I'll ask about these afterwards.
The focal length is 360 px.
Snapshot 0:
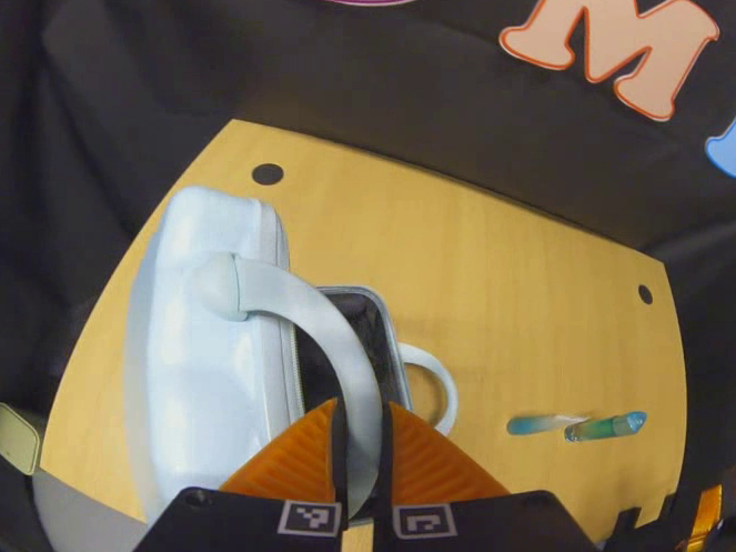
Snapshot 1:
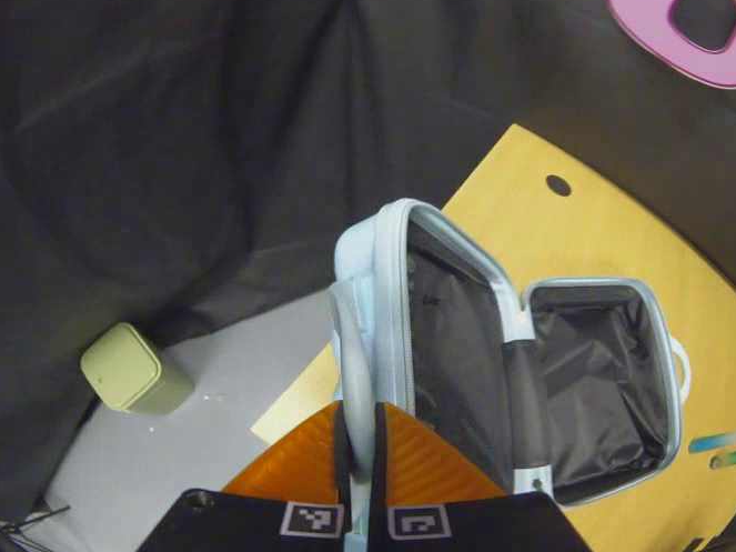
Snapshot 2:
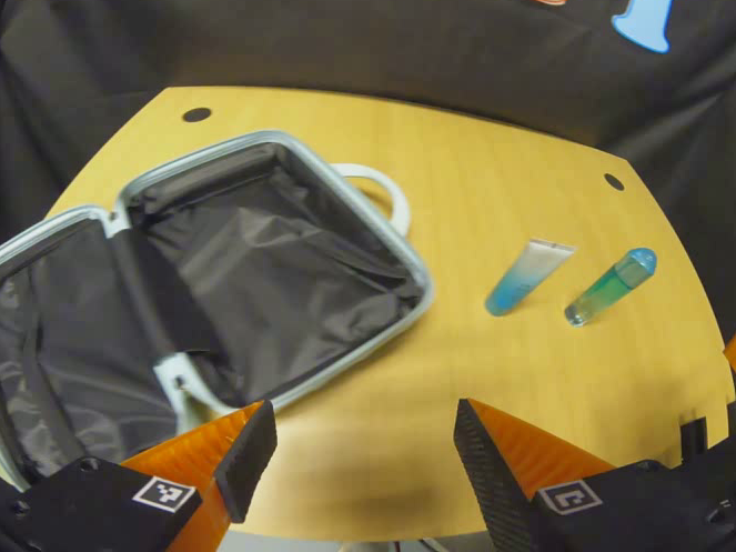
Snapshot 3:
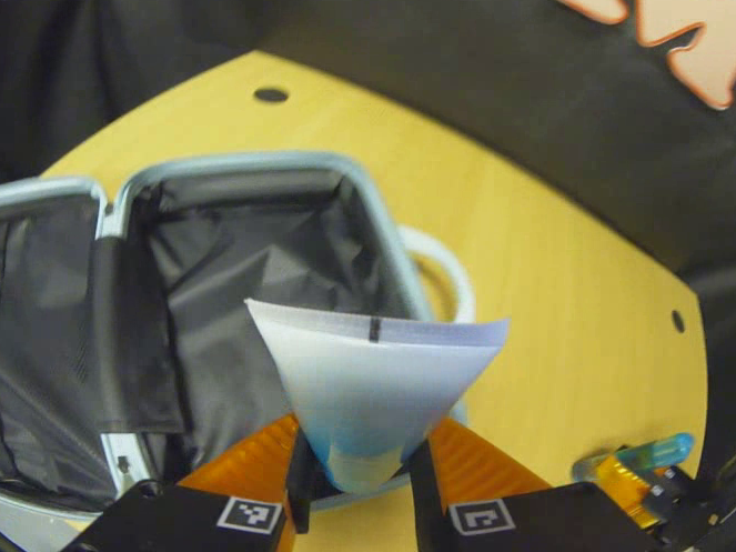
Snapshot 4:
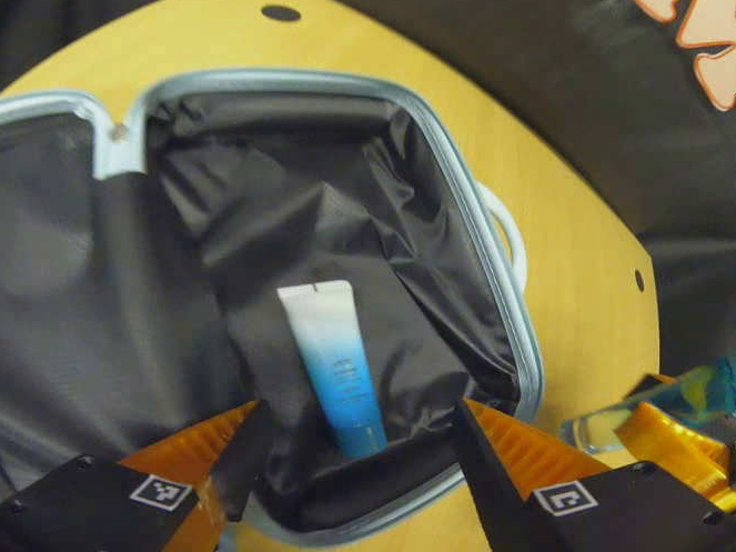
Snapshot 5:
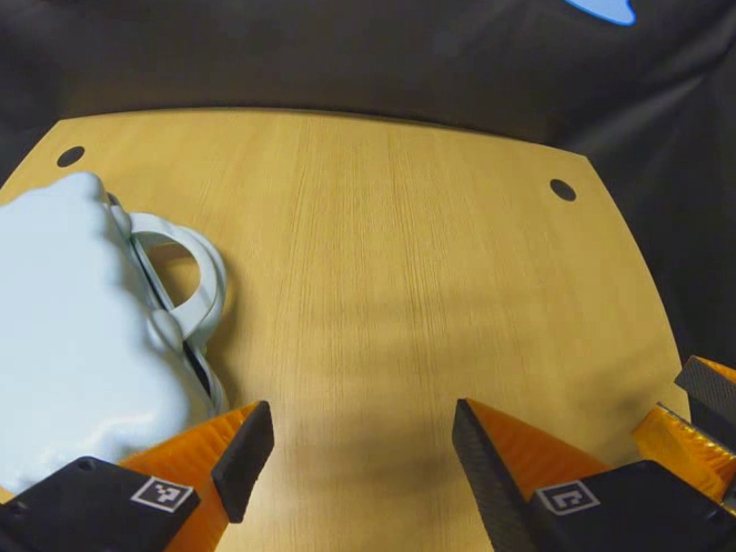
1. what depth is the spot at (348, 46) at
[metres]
0.408
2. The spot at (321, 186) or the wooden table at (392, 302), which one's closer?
wooden table at (392, 302)
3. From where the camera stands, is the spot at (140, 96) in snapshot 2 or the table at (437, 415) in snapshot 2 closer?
table at (437, 415) in snapshot 2
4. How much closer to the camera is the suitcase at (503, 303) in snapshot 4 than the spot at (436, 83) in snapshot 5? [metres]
0.234
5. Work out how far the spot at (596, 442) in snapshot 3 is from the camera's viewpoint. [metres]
0.314
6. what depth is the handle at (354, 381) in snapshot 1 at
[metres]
0.132
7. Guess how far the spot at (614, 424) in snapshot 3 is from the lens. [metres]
0.334
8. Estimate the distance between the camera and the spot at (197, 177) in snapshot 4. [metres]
0.211
